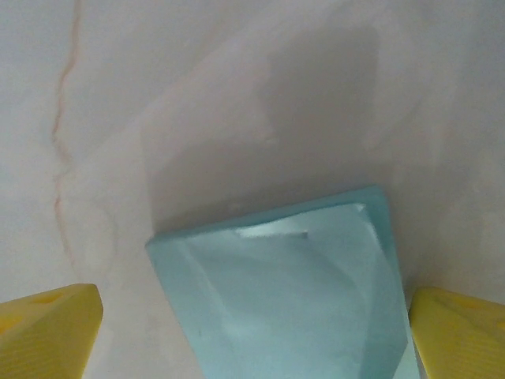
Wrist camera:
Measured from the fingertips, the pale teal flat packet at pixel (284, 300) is 1cm away.
